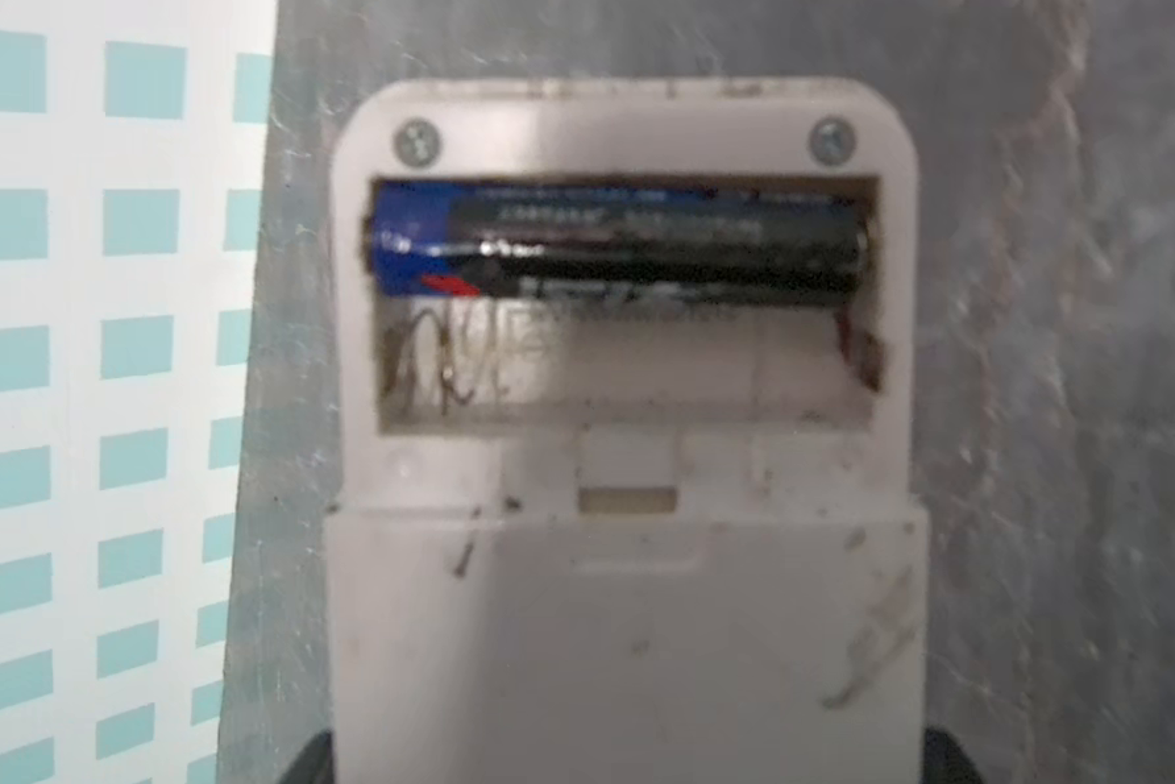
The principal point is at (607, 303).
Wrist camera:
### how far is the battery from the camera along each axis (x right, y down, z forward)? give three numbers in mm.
(-1, -3, 78)

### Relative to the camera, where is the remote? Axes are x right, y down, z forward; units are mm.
(0, 34, 80)

